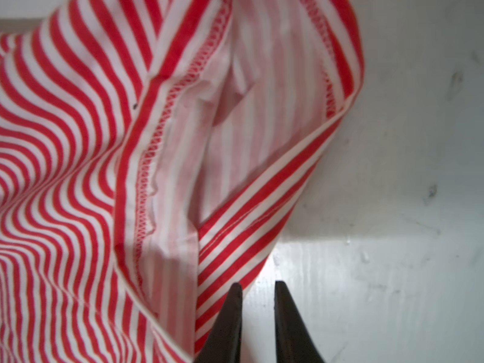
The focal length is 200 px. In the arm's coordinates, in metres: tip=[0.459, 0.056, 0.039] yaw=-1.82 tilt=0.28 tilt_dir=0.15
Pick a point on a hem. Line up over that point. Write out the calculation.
Hem: pixel (243, 221)
Spot straight below the gripper: (258, 269)
Gap right in the image ≈ -0.008 m
Gap up in the image ≈ 0.026 m
Image right, in the arm's axes = (cos(yaw), sin(yaw)) = (cos(-1.82), sin(-1.82)) = (-0.247, -0.969)
Image up, in the arm's axes = (-sin(yaw), cos(yaw)) = (0.969, -0.247)
Move = gap right · image right + gap up · image up = -0.008 · (-0.247, -0.969) + 0.026 · (0.969, -0.247) = (0.027, 0.001) m
Target = tip + move = (0.459, 0.056) + (0.027, 0.001) = (0.486, 0.057) m
Distance to move = √(0.027² + 0.001²) = 0.027 m
Already lined up (within 0.02 m)? 0.027 ≥ 0.02, so no
